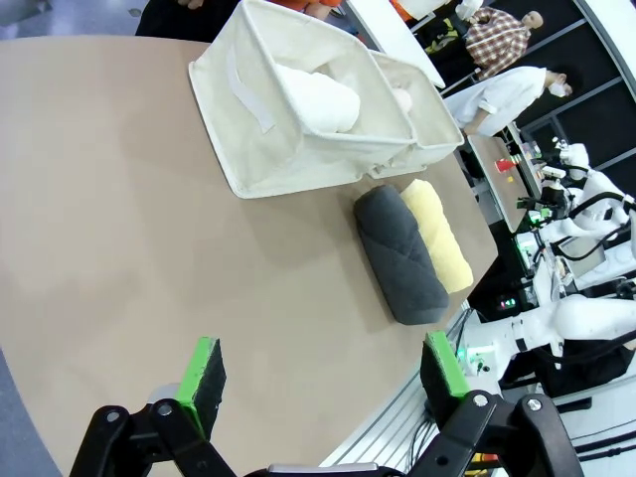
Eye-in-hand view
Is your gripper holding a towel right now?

No, there is nothing between your gripper fingers.

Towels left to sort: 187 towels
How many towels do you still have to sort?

187 towels

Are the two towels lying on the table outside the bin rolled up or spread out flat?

They are both rolled up.

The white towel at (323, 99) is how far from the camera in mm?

498

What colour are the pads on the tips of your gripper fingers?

They are bright green and black.

